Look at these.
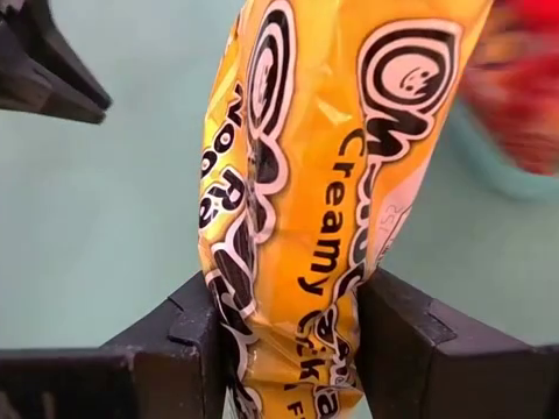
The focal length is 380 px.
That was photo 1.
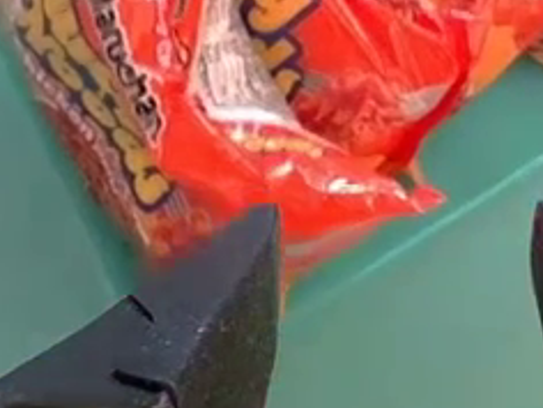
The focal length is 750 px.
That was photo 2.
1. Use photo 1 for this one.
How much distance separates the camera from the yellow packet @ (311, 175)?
It's 2.4 inches away.
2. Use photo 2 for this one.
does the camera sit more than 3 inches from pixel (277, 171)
yes
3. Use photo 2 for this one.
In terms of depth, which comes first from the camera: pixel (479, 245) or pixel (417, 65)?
Should be pixel (417, 65).
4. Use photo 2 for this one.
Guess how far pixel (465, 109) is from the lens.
12.0 inches from the camera.
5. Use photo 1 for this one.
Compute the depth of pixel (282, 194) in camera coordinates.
That's 2.5 inches.
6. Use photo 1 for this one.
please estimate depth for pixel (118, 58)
It's 12.8 inches away.
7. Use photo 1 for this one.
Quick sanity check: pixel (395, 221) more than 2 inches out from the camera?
yes
